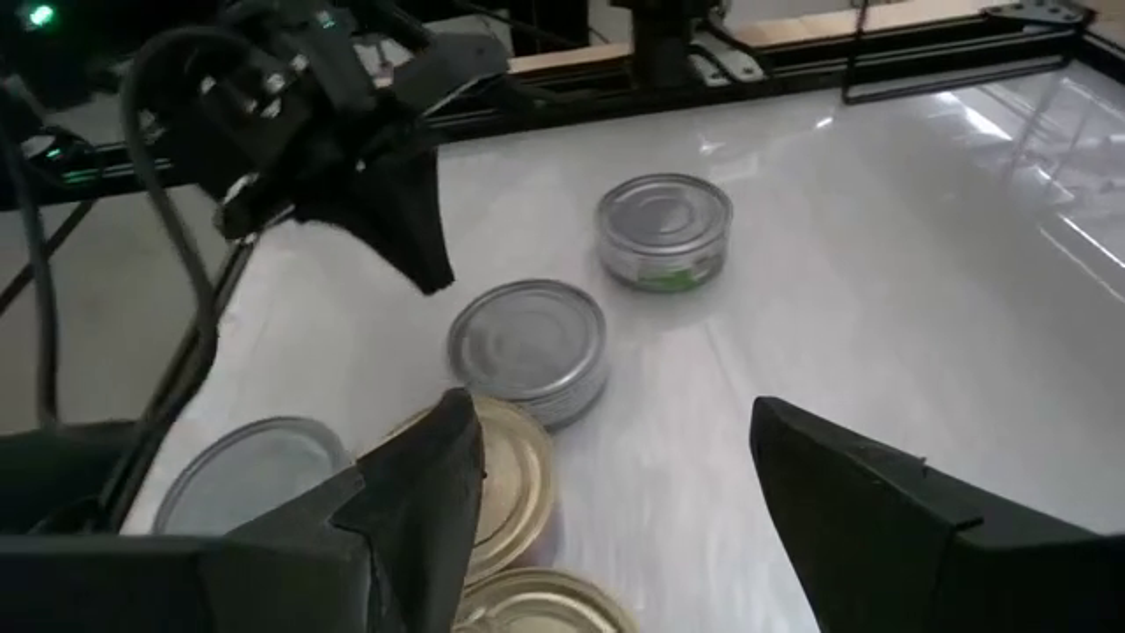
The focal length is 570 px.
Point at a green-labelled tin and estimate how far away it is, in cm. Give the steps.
Location: (665, 229)
Endpoints: (596, 232), (728, 232)
Span in the image = 728 − 596 = 132 px
True span ≈ 8.2 cm
Depth = focal length × true span / span in the image = 570 × 8.2 / 132 = 35.4 cm
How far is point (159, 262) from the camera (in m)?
0.452
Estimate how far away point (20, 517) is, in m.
0.300
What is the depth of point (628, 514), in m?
0.266
